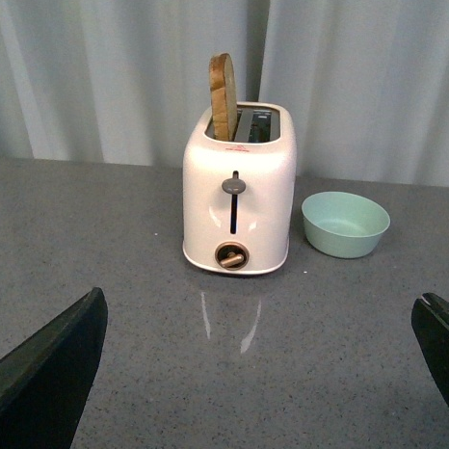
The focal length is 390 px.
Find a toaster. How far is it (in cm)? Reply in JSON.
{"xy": [238, 181], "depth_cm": 38.4}
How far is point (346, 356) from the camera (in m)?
0.384
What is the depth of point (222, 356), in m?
0.379
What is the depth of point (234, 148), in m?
0.404
